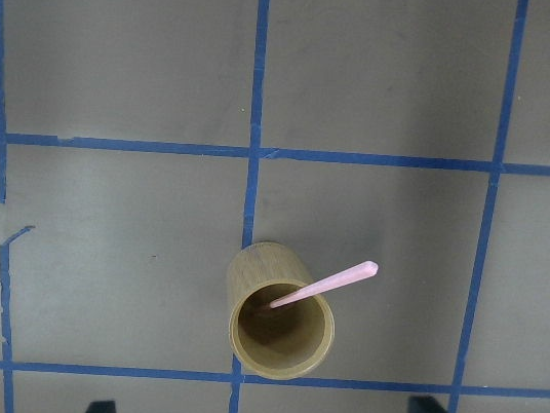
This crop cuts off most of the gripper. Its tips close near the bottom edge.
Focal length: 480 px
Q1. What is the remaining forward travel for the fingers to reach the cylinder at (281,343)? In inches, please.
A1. 10.2 inches or so.

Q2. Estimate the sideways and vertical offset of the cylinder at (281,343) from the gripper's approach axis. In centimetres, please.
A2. In the gripper's own frame, pointing the fingers straight at the cylinder at (281,343) calls for a shift of 3.9 centimetres to the right and 6.7 centimetres down.

